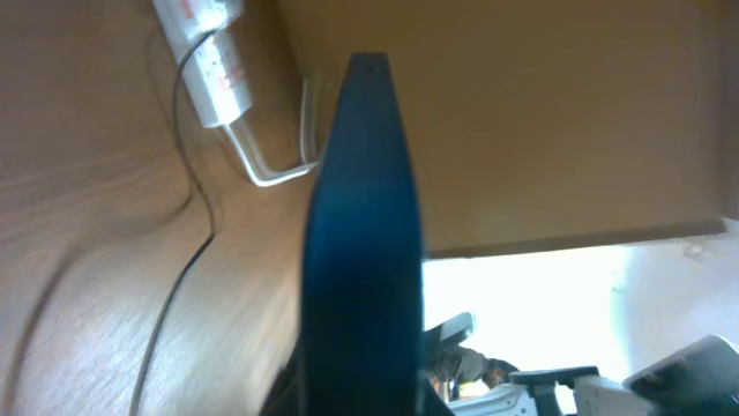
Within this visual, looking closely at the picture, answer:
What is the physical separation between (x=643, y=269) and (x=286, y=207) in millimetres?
2219

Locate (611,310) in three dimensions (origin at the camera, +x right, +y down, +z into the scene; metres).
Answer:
(1.363, 0.570, 2.101)

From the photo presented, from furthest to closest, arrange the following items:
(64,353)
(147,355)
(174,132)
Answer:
(174,132), (147,355), (64,353)

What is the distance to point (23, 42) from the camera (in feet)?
0.873

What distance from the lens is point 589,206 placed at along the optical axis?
0.733 m

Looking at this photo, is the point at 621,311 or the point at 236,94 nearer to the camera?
the point at 236,94

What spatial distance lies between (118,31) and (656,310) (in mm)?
2672

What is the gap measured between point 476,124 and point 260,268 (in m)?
0.502

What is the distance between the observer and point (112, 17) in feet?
1.137

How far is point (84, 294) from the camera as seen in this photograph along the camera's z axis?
271 mm

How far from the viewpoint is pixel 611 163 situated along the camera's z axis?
0.701 metres

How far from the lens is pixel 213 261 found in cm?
41.7

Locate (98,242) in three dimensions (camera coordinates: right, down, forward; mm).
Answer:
(-212, 26, 290)

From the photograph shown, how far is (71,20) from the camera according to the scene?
1.001 ft

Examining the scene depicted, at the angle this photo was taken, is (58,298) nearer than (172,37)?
Yes

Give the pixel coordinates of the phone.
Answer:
(364, 231)

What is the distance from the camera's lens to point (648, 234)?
0.722 m

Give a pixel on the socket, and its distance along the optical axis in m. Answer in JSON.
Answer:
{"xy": [210, 60], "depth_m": 0.446}

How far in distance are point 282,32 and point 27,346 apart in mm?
689
